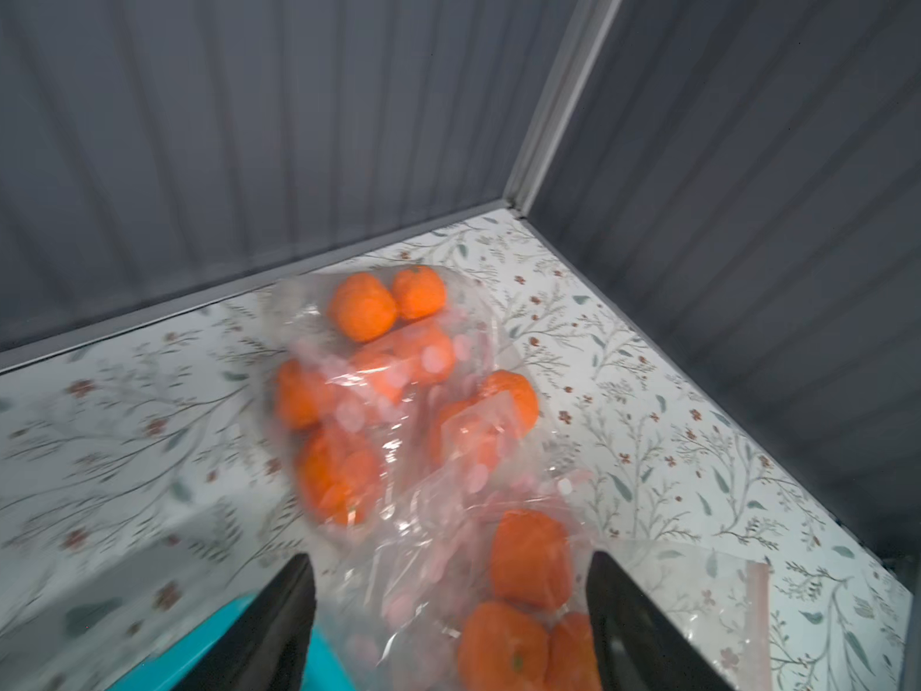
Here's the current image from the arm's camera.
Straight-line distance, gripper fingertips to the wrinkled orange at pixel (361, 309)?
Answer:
12.7 in
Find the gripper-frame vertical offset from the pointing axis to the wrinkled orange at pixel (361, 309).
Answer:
2.2 in down
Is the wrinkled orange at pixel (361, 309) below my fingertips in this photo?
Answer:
no
